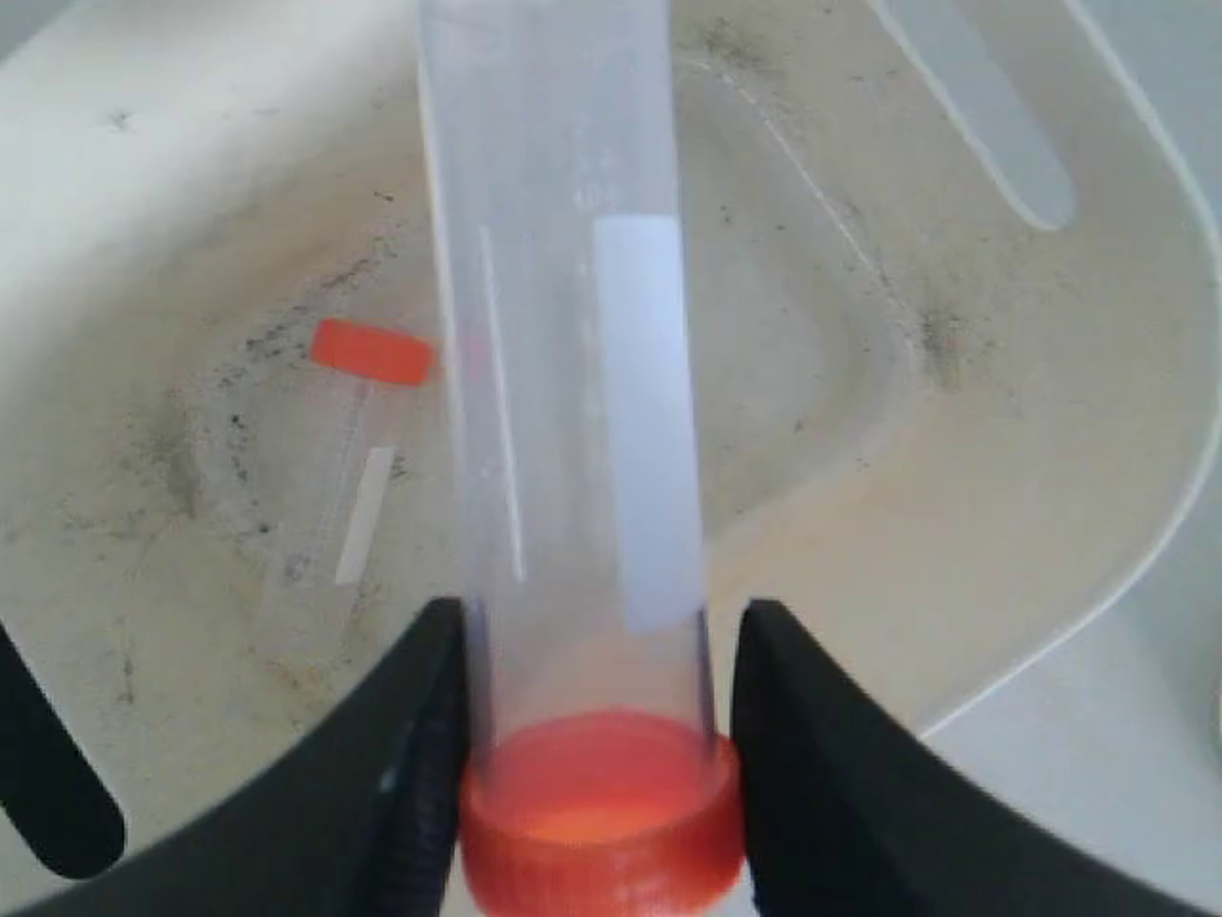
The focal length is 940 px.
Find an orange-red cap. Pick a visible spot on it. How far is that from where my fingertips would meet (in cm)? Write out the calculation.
Where the fingertips would meet: pixel (603, 670), depth: about 12.0 cm
Orange-red cap: pixel (604, 812), depth: about 9.9 cm
Forward = object depth - fingertip depth = 9.9 - 12.0 = -2.1 cm
Right of the fingertips: about 0.0 cm
Down from the fingertips: about 0.9 cm
Total distance = sqrt(forward^2 + right^2 + down^2) = sqrt((-2.1)^2 + 0.0^2 + 0.9^2) = 2.3 cm
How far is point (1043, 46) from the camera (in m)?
0.152
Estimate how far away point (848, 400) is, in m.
0.285
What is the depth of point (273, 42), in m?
0.197
